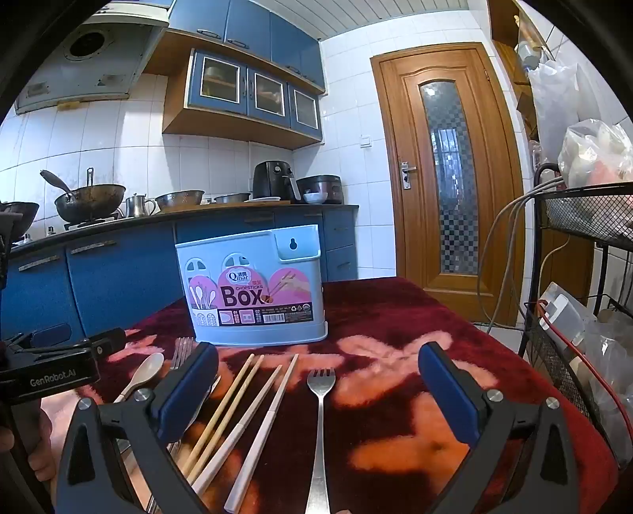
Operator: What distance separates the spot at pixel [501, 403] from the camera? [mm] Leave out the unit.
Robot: 55
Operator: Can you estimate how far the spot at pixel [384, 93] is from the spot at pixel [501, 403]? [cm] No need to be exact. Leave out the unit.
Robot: 184
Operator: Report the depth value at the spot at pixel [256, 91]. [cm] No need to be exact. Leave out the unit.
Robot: 108
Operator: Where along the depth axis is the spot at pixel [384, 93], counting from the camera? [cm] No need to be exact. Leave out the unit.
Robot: 129
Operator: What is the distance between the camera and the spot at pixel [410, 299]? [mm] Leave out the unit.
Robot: 406
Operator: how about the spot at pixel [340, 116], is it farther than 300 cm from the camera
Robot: no
